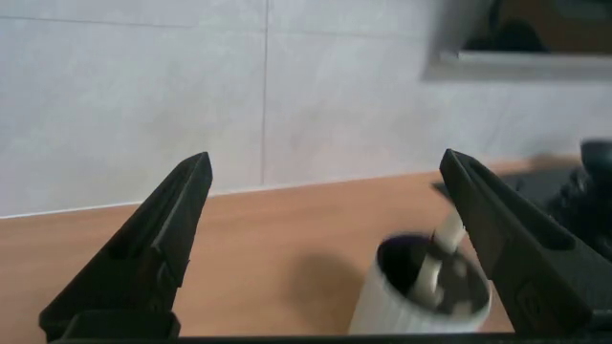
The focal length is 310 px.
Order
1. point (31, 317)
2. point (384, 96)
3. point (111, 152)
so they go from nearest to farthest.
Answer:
point (31, 317), point (111, 152), point (384, 96)

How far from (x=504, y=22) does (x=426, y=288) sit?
696mm

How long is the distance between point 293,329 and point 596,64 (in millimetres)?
1114

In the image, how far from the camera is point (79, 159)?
0.596 metres

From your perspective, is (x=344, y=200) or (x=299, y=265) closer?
(x=299, y=265)

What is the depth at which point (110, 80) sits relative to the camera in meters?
0.543

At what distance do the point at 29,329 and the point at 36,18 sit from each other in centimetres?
44.6

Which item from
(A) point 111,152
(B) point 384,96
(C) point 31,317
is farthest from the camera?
(B) point 384,96

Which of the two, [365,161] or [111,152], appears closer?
[111,152]

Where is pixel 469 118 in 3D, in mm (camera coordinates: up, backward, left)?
(173, -945, -501)

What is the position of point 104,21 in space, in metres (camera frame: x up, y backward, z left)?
(0.246, -0.495, 0.318)

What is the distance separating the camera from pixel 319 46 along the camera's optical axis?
65.3 cm

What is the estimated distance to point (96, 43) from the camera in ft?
1.662

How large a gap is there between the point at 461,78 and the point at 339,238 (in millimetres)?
552

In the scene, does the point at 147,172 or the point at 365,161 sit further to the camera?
the point at 365,161

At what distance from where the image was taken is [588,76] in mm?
1047

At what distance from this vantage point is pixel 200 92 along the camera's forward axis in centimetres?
61.2

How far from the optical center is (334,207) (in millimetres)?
772

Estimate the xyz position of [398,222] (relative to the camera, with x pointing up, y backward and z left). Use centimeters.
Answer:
(-11.1, -75.8, -22.6)

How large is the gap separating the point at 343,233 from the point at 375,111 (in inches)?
12.69

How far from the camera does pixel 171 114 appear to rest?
61.3cm

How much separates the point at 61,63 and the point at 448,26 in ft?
2.613

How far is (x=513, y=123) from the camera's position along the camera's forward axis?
1.037 m
